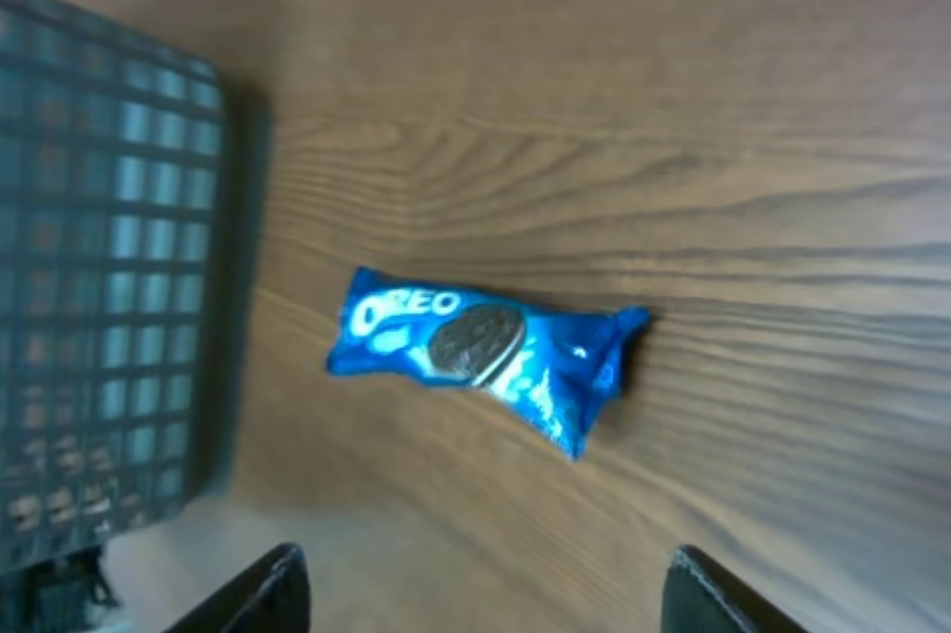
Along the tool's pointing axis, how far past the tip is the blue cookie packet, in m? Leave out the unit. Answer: 0.170
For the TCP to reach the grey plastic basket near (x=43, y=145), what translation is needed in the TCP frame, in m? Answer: 0.249 to the left, 0.020 up, 0.302 forward
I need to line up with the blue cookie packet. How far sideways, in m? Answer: 0.010 to the left
